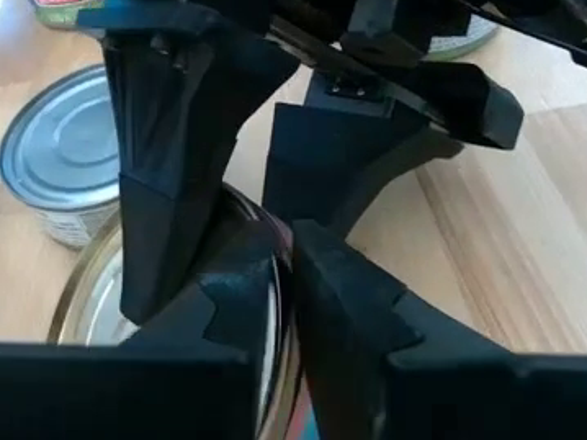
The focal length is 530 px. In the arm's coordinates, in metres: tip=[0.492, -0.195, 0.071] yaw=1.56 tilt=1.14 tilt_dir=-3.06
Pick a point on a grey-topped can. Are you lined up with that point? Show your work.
Grey-topped can: pixel (61, 157)
Going straight down, the gripper lands at: (305, 389)
Offset right in the image: about -0.087 m
Offset up in the image: about 0.085 m
Image right, in the arm's axes = (cos(yaw), sin(yaw)) = (cos(1.56), sin(1.56)) = (0.011, 1.000)
Image up, in the arm's axes = (-sin(yaw), cos(yaw)) = (-1.000, 0.011)
Move = offset right * image right + offset up * image up = -0.087 * (0.011, 1.000) + 0.085 * (-1.000, 0.011) = (-0.086, -0.086) m
Goal = tip + move = (0.492, -0.195) + (-0.086, -0.086) = (0.406, -0.281) m
Length of the move = sqrt((-0.086)^2 + (-0.086)^2) = 0.122 m
Lined up (within 0.02 m)? 0.122 >= 0.02, so no
